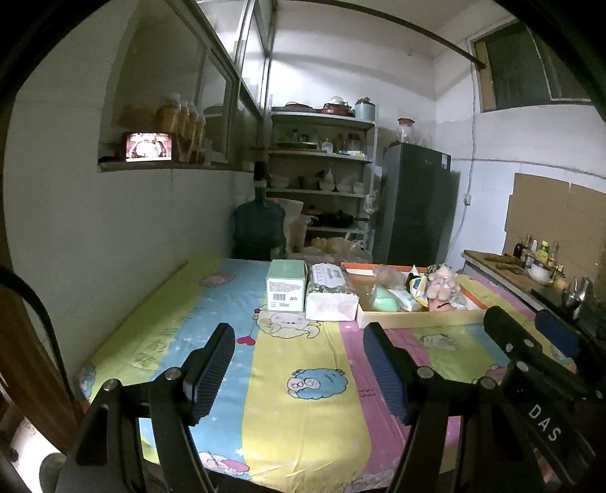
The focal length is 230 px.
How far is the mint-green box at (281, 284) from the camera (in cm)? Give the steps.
Real size ≈ 6.6 cm
Opposite edges: (266, 284), (305, 286)
Apparent size = √((305 - 266)² + (286 - 284)²) = 39 px
Depth = focal length × real size / apparent size = 230 × 6.6 / 39 = 38.9 cm
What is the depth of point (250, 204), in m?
1.126
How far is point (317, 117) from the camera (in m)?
1.849
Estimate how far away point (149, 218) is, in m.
0.416
